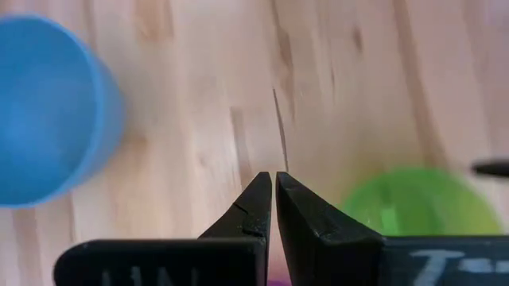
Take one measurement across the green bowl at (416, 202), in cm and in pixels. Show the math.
Physical size ≈ 11.8 cm
Opposite edges: (343, 202), (485, 201)
Size in pixels = √((485 − 343)² + (202 − 201)²) = 142 px
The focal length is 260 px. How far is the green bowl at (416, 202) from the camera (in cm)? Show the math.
Depth = focal length × physical size ÷ size in pixels = 260 × 11.8 ÷ 142 = 21.6 cm
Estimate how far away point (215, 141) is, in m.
0.25
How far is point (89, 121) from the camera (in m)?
0.26
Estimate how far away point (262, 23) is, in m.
0.25
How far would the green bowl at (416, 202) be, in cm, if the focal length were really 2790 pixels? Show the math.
Depth = focal length × physical size ÷ size in pixels = 2790 × 11.8 ÷ 142 = 231.8 cm
